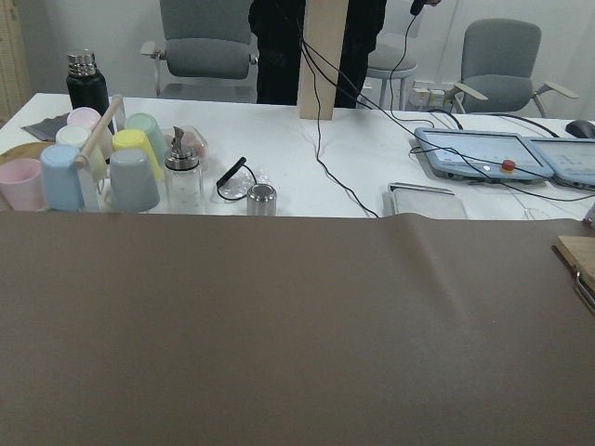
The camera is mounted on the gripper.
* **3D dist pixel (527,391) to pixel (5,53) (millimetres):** 2269
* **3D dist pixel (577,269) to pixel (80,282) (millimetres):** 677
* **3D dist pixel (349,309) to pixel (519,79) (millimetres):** 2039
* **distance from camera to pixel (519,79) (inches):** 82.8
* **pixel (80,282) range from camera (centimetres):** 53.2
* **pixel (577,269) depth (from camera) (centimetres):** 62.1
